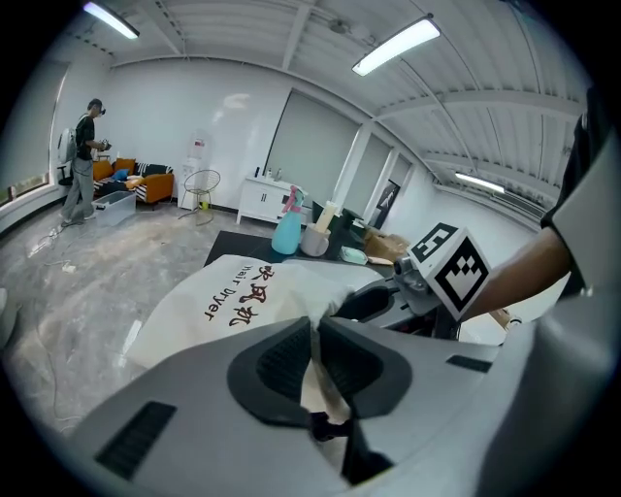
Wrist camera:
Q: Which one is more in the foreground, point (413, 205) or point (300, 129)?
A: point (300, 129)
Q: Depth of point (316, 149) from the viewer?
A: 249 centimetres
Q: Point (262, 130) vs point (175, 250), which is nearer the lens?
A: point (175, 250)
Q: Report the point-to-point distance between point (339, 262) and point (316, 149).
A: 277 centimetres
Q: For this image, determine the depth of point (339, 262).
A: 52 centimetres
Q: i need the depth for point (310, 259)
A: 47 centimetres
